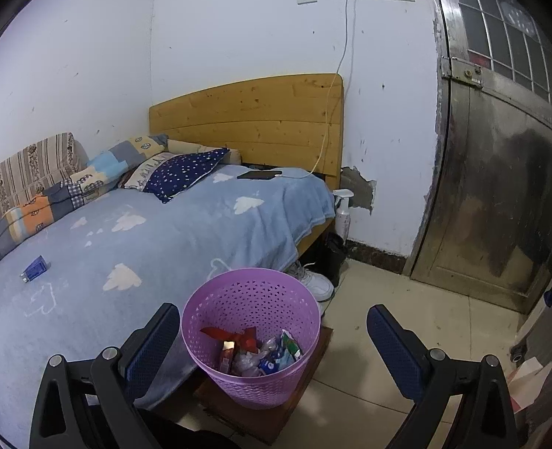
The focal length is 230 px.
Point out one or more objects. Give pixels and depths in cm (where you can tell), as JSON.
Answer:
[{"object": "metal door", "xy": [499, 187]}, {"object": "spray bottle", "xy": [343, 214], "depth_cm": 84.2}, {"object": "wooden headboard", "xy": [248, 120], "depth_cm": 89.9}, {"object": "purple plastic basket", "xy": [252, 334], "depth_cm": 44.0}, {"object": "phone", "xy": [258, 174], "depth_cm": 78.2}]

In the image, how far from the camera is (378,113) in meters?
0.677

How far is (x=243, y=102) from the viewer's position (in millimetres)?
878

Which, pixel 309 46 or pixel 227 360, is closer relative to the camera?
pixel 227 360

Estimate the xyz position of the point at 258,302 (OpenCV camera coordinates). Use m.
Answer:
(-0.034, 0.151, 0.421)

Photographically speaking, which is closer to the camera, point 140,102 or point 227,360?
point 227,360

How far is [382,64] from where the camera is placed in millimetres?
581

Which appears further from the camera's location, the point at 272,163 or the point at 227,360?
the point at 272,163

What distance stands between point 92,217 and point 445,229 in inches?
53.28

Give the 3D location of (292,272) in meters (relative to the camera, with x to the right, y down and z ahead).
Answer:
(0.054, 0.161, 0.743)

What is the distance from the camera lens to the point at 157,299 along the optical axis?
13.42 inches

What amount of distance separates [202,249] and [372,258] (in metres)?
0.745

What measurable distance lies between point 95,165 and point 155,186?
432 mm

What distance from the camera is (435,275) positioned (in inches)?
30.39

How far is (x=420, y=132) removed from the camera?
2.051ft

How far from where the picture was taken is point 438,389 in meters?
0.043

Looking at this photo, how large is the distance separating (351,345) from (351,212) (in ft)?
1.724

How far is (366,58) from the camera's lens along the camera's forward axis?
59.8 centimetres
